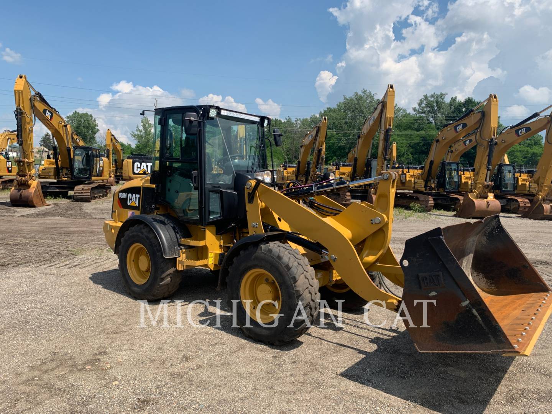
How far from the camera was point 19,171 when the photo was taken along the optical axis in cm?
1673

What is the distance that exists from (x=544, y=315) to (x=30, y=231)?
12.2 metres

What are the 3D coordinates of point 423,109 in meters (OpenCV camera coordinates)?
(22.94, -15.12, 63.59)

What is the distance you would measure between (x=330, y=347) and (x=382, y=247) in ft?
3.88

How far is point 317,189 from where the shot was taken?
4.90 metres

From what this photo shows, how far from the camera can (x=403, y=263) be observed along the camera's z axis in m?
3.62

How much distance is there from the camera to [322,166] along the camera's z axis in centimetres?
2273

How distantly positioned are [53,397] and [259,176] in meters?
3.30

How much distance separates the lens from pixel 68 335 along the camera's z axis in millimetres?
4523

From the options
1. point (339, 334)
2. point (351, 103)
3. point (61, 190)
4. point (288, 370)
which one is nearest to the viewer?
point (288, 370)

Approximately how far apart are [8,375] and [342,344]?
319cm

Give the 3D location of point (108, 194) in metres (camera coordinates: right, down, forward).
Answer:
(-9.54, -0.71, 23.25)

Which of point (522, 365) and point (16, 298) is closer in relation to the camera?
point (522, 365)

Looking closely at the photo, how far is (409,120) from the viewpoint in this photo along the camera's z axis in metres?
62.6

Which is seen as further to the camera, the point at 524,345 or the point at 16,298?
the point at 16,298

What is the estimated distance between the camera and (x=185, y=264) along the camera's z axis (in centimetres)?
539

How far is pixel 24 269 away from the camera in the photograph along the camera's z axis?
7.29 m

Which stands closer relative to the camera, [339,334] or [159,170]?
[339,334]

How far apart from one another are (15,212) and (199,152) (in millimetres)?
13766

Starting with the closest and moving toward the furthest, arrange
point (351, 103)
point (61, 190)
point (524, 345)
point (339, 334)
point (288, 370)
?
point (524, 345) → point (288, 370) → point (339, 334) → point (61, 190) → point (351, 103)

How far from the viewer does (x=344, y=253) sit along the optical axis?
13.7ft

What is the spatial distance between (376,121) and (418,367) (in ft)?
48.4

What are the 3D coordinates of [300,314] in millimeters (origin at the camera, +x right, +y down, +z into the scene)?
(240, 1058, 4035)
